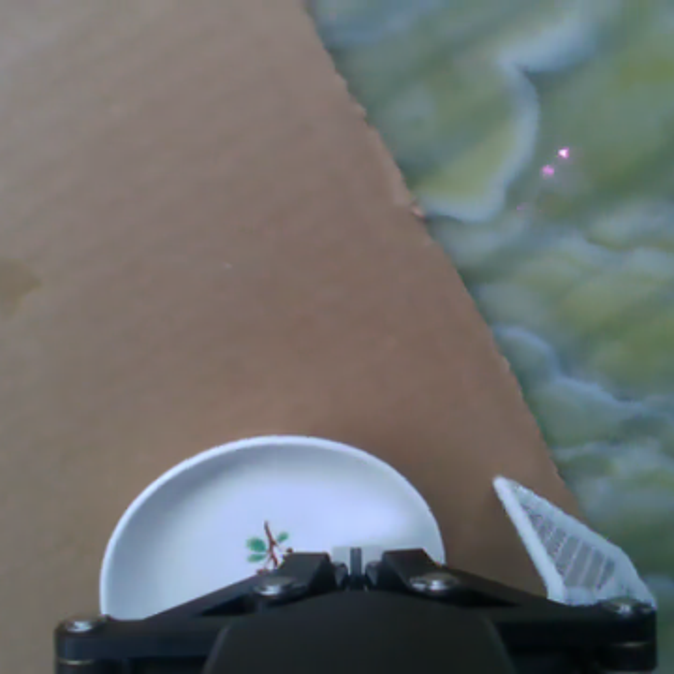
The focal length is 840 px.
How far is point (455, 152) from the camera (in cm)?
23.8
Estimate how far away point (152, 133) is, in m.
0.217
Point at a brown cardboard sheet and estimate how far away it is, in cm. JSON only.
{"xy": [111, 274], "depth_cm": 22.9}
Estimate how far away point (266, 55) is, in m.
0.216
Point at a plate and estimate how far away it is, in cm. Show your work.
Pixel: (278, 495)
Opposite edges: (108, 545), (412, 487)
Apparent size = √((412 − 108)² + (545 − 487)²) = 309 px
Real size ≈ 8.7 cm
Distance from the camera = focal length × real size / apparent size = 840 × 8.7 / 309 = 23.7 cm
